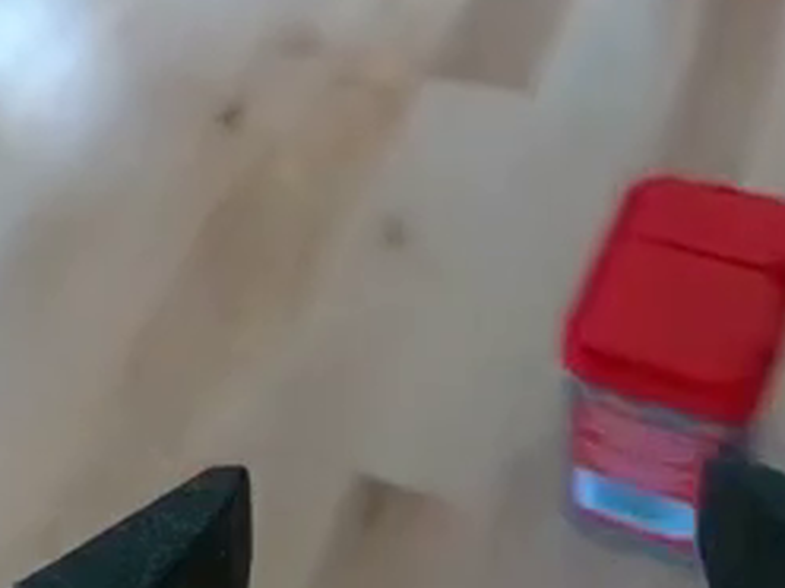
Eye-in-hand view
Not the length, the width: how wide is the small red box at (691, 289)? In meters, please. Just about 0.043 m.
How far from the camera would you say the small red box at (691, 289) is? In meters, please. It's 0.231 m away.
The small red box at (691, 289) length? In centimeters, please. 9.1 cm, roughly.
